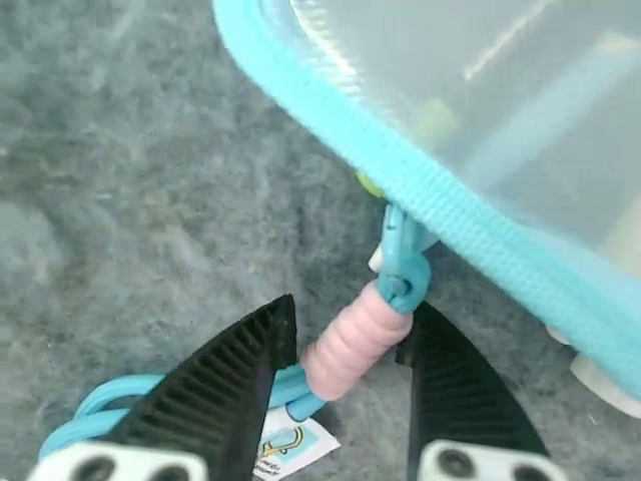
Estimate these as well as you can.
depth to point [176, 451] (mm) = 78
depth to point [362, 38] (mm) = 109
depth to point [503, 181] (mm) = 116
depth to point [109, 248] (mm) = 126
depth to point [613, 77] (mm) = 109
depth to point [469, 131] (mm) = 113
